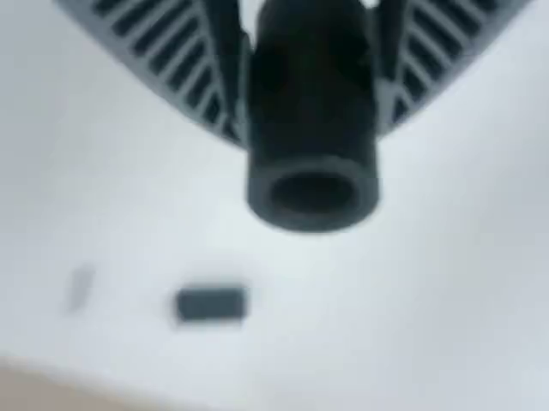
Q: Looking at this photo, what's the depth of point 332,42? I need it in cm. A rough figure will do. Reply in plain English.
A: The estimated depth of point 332,42 from the camera is 11 centimetres.
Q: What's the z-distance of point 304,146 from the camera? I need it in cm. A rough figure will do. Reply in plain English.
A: Point 304,146 is at a depth of 10 centimetres.
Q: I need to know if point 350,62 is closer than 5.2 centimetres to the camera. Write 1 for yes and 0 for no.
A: 0
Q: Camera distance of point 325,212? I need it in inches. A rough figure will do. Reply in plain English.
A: The distance from the camera to point 325,212 is 5 inches.
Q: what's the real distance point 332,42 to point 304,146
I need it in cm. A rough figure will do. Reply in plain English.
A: Measured point to point, point 332,42 and point 304,146 are 4 centimetres apart.
